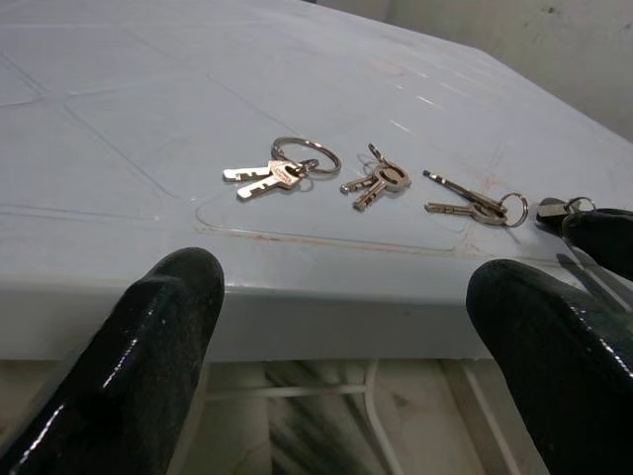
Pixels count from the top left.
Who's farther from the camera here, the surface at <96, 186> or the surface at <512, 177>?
The surface at <512, 177> is deeper.
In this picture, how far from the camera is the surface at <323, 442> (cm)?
I'd estimate 85.5 centimetres.
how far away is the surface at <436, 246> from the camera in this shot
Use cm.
It's roughly 20.3 centimetres from the lens.
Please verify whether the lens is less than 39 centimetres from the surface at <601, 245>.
yes
